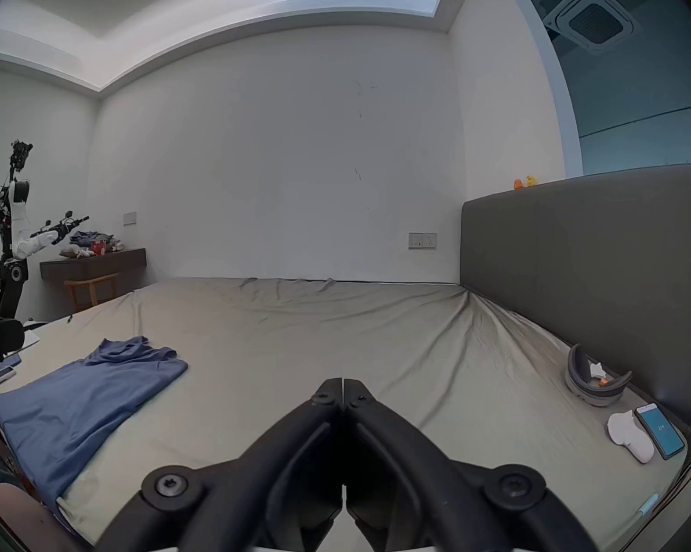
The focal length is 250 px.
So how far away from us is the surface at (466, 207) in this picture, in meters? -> Depth: 1.29m.
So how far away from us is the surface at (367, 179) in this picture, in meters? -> Depth: 1.40m.
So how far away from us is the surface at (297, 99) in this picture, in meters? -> Depth: 1.32m.
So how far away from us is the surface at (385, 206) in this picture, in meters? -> Depth: 1.42m.
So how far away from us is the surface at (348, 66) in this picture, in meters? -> Depth: 1.26m.
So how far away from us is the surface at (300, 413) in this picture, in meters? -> Depth: 0.08m.
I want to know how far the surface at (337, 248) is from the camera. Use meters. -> It's roughly 1.48m from the lens.
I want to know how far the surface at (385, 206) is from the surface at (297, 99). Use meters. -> Roughly 0.90m in a straight line.
